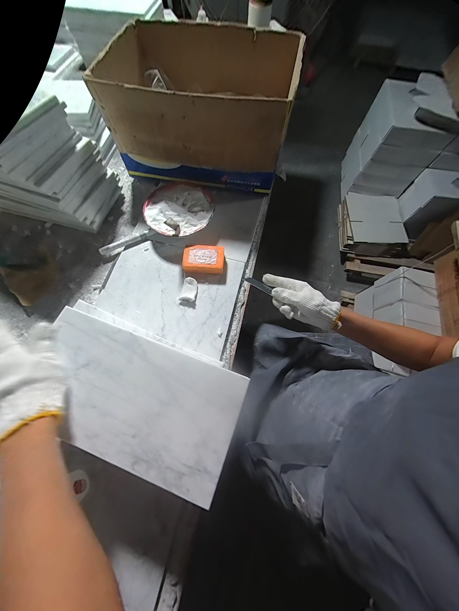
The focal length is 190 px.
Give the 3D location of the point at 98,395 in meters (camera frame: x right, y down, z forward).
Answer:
(-0.177, 0.121, 0.261)

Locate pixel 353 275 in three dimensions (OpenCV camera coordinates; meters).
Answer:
(0.855, -0.205, 1.343)

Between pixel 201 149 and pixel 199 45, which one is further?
pixel 199 45

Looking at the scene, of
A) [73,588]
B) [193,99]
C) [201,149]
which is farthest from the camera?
[201,149]

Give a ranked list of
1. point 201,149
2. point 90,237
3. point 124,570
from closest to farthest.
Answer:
point 124,570
point 201,149
point 90,237

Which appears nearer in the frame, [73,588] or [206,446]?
[73,588]

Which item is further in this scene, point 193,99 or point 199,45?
point 199,45

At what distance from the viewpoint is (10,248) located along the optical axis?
19.57 inches

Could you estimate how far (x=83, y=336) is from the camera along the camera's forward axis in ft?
0.945

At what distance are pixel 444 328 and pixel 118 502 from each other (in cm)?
115.7

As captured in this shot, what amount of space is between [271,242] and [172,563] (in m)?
1.433

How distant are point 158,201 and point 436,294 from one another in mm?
1144

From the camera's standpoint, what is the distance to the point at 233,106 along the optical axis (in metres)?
0.368

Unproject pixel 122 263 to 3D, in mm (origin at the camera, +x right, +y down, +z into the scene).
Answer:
(-262, -102, 474)

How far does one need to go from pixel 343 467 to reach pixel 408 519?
0.088 m

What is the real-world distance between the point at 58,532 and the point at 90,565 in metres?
0.037

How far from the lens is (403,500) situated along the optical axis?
0.149 meters

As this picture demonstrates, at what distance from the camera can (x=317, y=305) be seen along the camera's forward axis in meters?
0.363

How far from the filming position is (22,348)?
0.259 metres

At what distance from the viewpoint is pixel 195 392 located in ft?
0.868

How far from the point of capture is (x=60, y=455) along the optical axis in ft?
0.666

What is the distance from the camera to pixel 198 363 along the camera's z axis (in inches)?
10.87

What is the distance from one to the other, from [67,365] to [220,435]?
233 millimetres
